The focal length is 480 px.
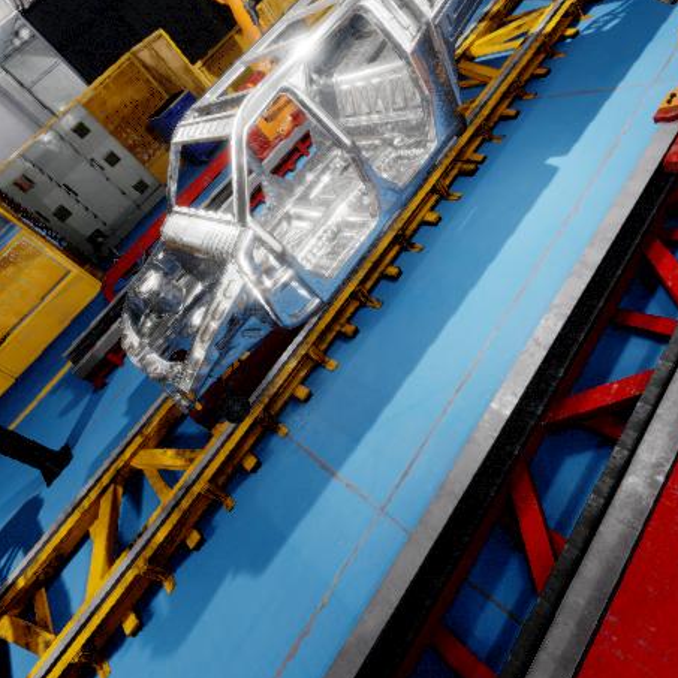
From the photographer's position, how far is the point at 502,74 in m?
4.65

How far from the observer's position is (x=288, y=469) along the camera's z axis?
3616 millimetres

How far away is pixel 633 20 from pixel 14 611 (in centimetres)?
777

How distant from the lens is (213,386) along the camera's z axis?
13.3 ft

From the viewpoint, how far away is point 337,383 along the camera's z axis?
383 centimetres

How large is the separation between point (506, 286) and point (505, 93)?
2.59 m

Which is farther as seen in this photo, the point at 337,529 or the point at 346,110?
the point at 346,110

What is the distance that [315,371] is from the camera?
4.06m

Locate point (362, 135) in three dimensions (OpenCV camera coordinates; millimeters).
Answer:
(267, -2251, 5104)

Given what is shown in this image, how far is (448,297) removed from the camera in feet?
12.1

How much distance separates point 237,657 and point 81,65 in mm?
15023

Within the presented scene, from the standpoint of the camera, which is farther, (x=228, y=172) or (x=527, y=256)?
(x=228, y=172)

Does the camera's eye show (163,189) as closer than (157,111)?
No

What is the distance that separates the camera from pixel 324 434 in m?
3.60

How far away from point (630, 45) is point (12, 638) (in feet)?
23.9

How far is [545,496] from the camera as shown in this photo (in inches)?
97.9

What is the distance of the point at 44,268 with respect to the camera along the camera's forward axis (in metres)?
8.07

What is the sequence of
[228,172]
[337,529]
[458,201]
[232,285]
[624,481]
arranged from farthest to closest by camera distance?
[228,172] > [458,201] > [232,285] > [337,529] > [624,481]

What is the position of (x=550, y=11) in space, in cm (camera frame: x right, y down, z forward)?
(230, -357, 485)

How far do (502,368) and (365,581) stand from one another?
1486 millimetres

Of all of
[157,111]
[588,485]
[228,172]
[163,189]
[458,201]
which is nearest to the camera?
[588,485]

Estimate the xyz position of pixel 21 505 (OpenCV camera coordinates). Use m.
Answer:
(-3.49, 1.81, 5.60)

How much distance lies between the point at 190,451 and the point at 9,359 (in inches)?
231
